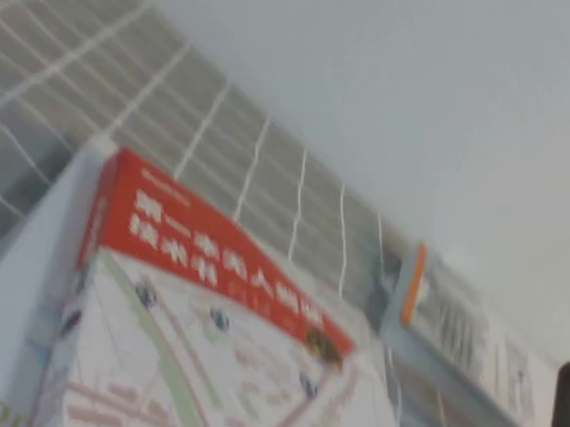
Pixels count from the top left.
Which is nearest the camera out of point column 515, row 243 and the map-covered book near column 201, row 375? map-covered book near column 201, row 375
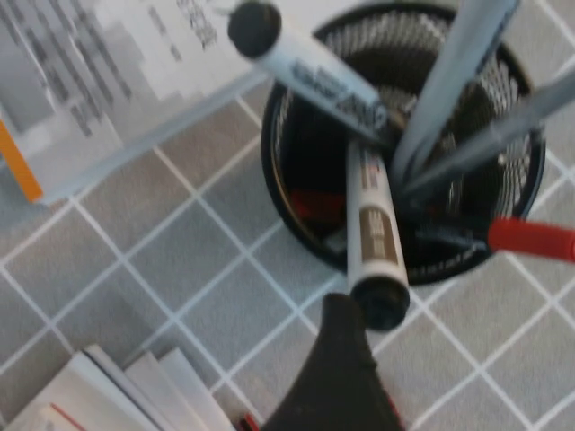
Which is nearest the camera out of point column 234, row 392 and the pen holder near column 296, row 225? pen holder near column 296, row 225
